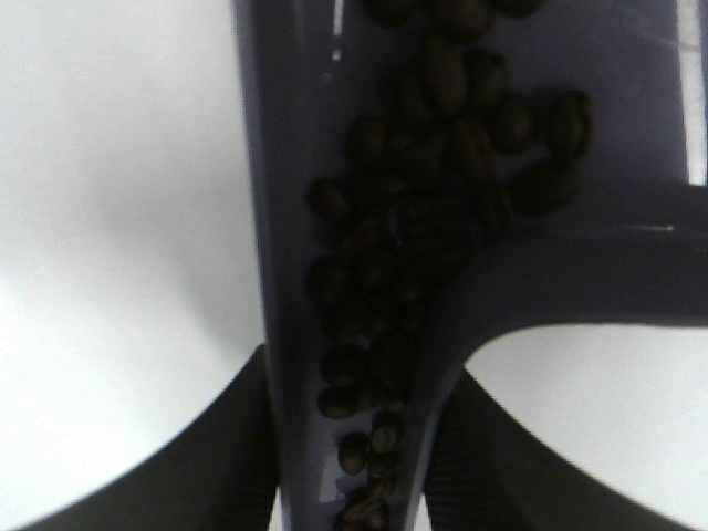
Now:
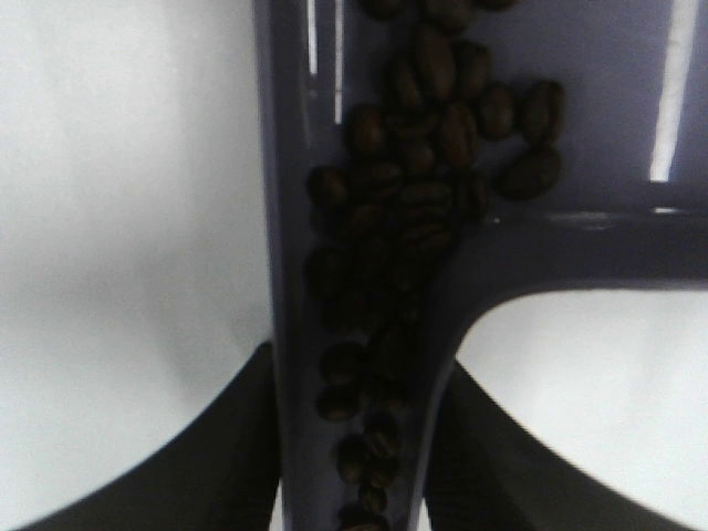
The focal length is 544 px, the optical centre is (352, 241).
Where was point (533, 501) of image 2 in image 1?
on the gripper
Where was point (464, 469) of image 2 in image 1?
on the gripper
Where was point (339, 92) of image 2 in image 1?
moved
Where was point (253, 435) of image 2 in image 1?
on the gripper
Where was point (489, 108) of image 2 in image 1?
moved
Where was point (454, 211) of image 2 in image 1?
moved
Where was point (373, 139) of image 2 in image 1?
moved
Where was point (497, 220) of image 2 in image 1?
moved
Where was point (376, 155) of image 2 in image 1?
moved
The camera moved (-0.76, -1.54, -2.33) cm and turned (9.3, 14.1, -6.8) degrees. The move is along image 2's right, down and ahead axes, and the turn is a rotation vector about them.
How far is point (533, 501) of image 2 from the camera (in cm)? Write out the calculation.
In image 1: it moves with the camera, so can't triangulate
Depth by eye ≈ 6.5 cm
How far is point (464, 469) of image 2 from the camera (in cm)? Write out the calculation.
In image 1: it moves with the camera, so can't triangulate
Depth by eye ≈ 8.3 cm
